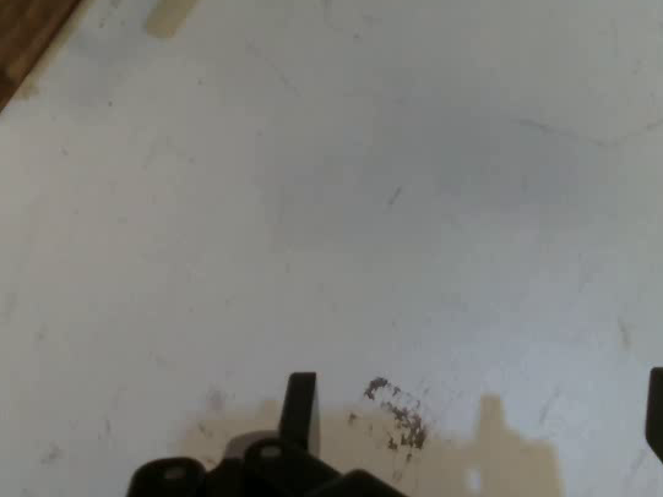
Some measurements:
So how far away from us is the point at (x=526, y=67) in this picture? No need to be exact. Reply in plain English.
The camera's distance to the point at (x=526, y=67) comes out to 14 inches.
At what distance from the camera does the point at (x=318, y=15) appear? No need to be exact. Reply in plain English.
From the lens, the point at (x=318, y=15) is about 14 inches away.
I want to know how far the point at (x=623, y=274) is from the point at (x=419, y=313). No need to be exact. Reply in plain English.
Measured point to point, the point at (x=623, y=274) and the point at (x=419, y=313) are 4 inches apart.
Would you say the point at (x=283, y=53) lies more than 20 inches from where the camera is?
No
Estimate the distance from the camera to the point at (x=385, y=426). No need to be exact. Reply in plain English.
Measured from the camera, the point at (x=385, y=426) is 13 inches away.
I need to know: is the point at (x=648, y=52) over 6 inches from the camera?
Yes
